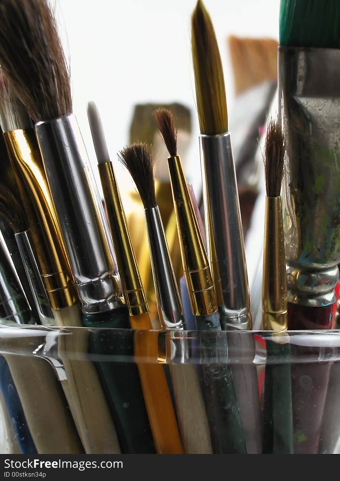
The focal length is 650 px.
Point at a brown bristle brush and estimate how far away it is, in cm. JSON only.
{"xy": [276, 304], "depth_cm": 18.1}
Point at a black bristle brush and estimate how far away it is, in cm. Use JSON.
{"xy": [169, 304], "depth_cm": 18.0}
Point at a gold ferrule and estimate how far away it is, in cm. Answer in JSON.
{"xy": [42, 218], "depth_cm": 17.9}
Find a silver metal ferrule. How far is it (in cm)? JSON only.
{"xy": [79, 214], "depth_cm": 17.3}
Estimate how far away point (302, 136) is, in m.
0.175
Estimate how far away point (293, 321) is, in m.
0.190
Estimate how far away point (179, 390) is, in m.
0.164
